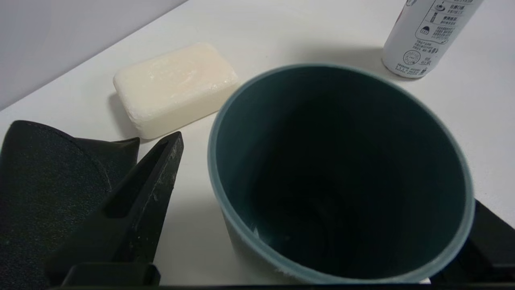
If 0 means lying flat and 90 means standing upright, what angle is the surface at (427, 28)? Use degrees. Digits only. 88
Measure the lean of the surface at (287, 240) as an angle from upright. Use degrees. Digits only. 81
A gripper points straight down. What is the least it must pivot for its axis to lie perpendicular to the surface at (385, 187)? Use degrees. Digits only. 84
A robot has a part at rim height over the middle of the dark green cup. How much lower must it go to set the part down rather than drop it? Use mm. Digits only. 98
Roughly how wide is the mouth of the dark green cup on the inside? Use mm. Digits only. 64
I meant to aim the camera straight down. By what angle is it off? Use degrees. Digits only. 35
